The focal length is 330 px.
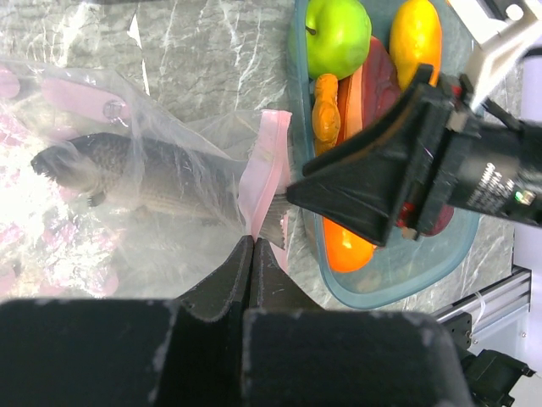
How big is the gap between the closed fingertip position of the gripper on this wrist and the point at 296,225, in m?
0.251

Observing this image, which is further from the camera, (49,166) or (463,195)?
(49,166)

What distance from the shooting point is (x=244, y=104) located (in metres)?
0.346

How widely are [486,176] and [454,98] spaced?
0.050 metres

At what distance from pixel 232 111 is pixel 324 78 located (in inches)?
4.11

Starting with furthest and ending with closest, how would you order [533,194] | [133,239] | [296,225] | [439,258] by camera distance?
[439,258]
[296,225]
[133,239]
[533,194]

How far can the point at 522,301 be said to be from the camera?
0.655 metres

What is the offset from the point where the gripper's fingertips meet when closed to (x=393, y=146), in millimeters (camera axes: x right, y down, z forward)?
(79, -53, 45)

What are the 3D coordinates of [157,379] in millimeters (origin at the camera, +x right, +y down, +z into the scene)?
(-11, 17, 32)

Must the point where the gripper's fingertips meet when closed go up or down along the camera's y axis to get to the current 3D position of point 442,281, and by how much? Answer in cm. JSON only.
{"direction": "down", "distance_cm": 10.7}

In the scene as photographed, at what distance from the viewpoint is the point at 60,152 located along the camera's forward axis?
0.270 meters

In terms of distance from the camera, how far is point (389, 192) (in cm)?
21.1

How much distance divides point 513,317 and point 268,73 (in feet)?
2.214

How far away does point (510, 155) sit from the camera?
18.3cm

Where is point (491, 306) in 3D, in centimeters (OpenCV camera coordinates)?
(41.3, 18.7, 61.0)

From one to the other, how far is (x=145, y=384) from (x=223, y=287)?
5.9cm

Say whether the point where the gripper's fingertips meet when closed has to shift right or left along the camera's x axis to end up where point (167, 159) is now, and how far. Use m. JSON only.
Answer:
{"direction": "left", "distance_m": 0.090}

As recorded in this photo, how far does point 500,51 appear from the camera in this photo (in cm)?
16.3

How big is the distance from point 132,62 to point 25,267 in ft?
0.654

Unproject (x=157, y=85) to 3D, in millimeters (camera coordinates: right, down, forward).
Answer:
(-104, -112, 306)

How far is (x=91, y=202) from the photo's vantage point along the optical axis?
0.292 metres

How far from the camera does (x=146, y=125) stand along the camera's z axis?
0.300 m

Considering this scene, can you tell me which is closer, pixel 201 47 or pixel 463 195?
pixel 463 195

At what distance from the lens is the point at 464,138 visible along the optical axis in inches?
6.92

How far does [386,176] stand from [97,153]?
234mm

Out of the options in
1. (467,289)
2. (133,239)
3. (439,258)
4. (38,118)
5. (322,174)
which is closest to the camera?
(322,174)

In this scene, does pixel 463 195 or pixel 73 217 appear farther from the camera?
pixel 73 217
